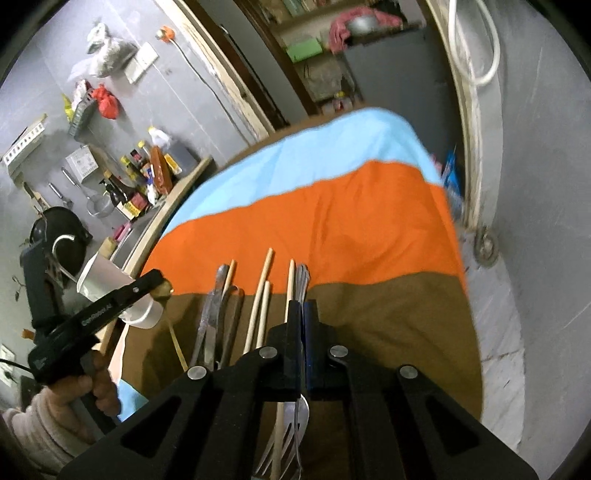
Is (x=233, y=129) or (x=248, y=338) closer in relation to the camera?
(x=248, y=338)

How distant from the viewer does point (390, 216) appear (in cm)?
19.9

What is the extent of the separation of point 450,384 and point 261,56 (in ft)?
6.684

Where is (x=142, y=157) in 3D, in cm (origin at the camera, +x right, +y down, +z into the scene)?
(-68.4, -40.6, 77.0)

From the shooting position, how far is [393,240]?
0.184 meters

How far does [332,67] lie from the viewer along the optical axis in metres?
1.369

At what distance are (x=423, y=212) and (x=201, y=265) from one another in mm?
281

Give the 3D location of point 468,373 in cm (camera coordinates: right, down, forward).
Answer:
(11.3, 8.2, 10.0)

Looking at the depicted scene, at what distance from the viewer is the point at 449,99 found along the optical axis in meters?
0.711

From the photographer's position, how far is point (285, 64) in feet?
4.391

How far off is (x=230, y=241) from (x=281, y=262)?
102 mm

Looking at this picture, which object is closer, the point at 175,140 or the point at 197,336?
the point at 197,336

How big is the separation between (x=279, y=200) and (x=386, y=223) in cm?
15.1

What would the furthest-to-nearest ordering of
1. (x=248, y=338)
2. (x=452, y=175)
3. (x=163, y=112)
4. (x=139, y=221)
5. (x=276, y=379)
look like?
(x=452, y=175) → (x=139, y=221) → (x=163, y=112) → (x=248, y=338) → (x=276, y=379)

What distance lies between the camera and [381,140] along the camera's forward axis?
266 mm

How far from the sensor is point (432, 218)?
7.31 inches

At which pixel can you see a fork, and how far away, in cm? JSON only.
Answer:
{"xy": [300, 417], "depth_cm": 12.0}

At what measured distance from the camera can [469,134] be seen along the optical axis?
534mm
